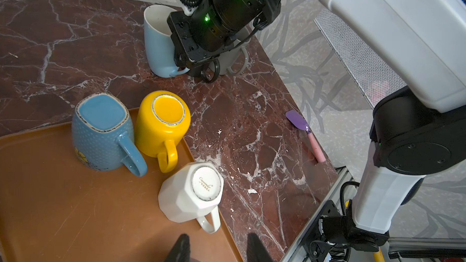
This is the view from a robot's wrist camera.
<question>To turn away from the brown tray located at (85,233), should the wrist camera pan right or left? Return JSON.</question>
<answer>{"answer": "right"}</answer>
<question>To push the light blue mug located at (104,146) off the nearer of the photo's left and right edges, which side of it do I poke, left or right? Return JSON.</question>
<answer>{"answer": "right"}</answer>
